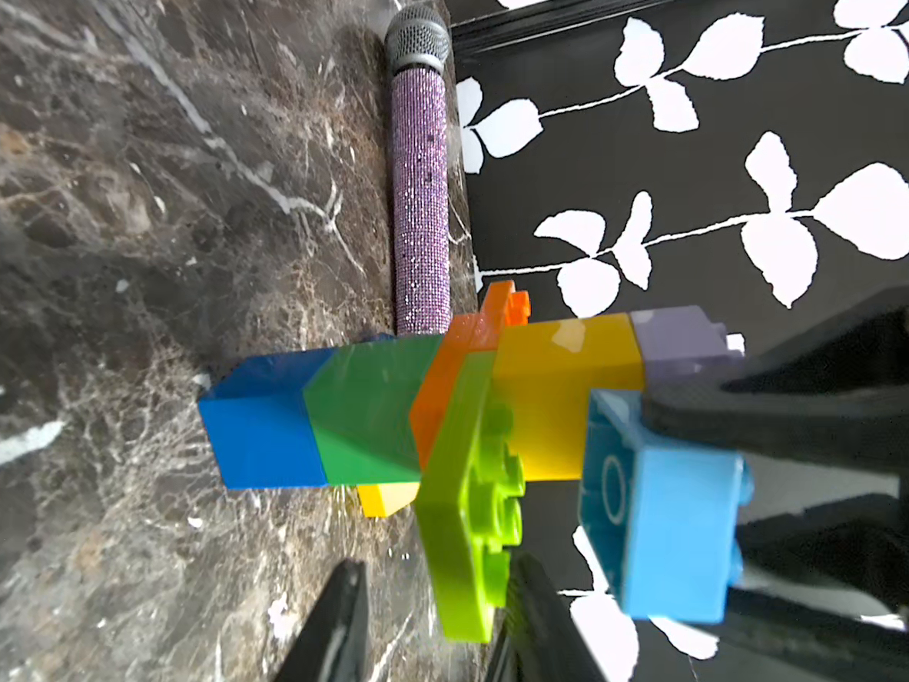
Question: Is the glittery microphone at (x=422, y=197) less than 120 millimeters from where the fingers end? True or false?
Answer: False

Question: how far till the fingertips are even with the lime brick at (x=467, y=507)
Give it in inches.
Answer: 0.5

